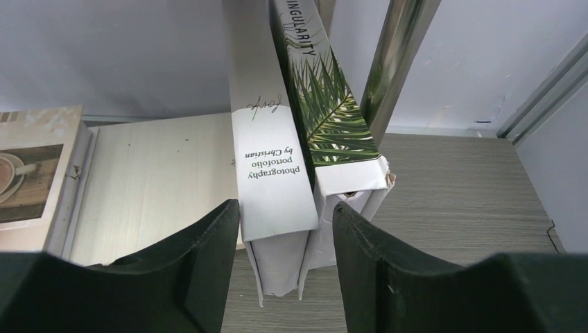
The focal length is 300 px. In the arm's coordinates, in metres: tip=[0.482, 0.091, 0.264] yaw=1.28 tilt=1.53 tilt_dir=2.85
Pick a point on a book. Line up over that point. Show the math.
Book: at (46, 135)
Spot straight below the gripper: (284, 212)
Gap right in the picture ≈ -0.275 m
Gap up in the picture ≈ 0.167 m
Picture right, in the arm's axes = (cos(yaw), sin(yaw)) = (cos(1.28), sin(1.28)) = (0.287, 0.958)
Picture up, in the arm's axes = (-sin(yaw), cos(yaw)) = (-0.958, 0.287)
Move = gap right × picture right + gap up × picture up = -0.275 × (0.287, 0.958) + 0.167 × (-0.958, 0.287) = (-0.239, -0.216) m
Target = tip + move = (0.482, 0.091) + (-0.239, -0.216) = (0.243, -0.125) m
Length of the move = √((-0.239)² + (-0.216)²) = 0.322 m
Lined up already (within 0.02 m)? 0.322 ≥ 0.02, so no
